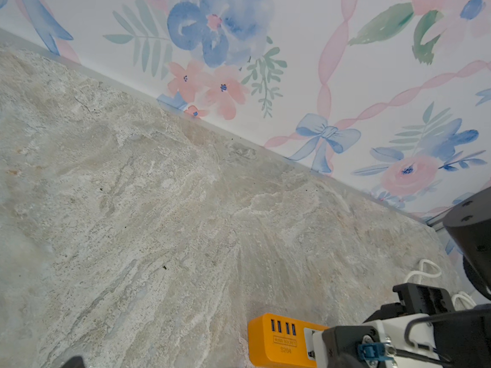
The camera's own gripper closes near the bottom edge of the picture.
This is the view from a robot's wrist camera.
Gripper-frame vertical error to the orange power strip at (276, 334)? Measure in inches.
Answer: 7.3 in down
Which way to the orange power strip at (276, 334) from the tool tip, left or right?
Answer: right
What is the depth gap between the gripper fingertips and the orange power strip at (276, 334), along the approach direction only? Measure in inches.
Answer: 6.6 in
